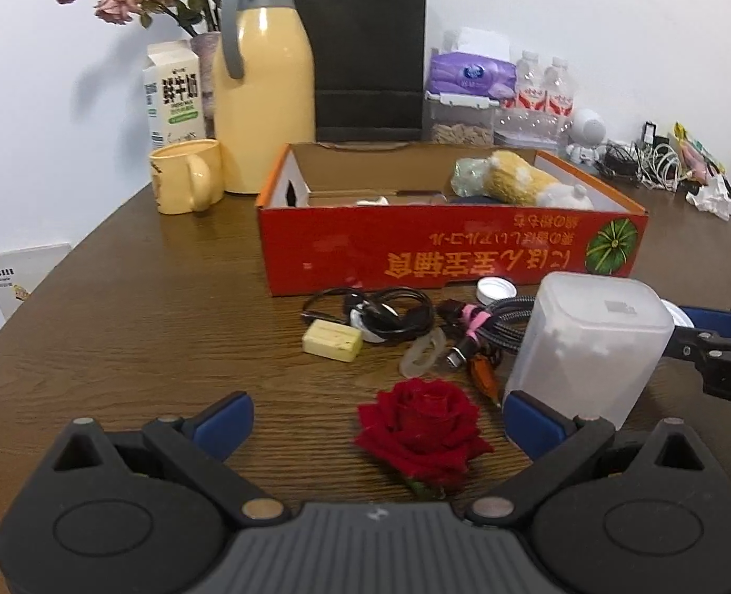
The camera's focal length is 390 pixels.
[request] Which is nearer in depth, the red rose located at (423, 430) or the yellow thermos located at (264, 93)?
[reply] The red rose is nearer the lens.
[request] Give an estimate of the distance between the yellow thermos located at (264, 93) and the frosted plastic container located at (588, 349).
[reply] approx 444 mm
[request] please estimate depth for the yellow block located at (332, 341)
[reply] It's roughly 231 mm from the lens.
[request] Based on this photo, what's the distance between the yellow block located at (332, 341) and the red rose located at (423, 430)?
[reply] Best guess: 95 mm.
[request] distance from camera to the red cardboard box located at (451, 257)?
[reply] Roughly 281 mm.
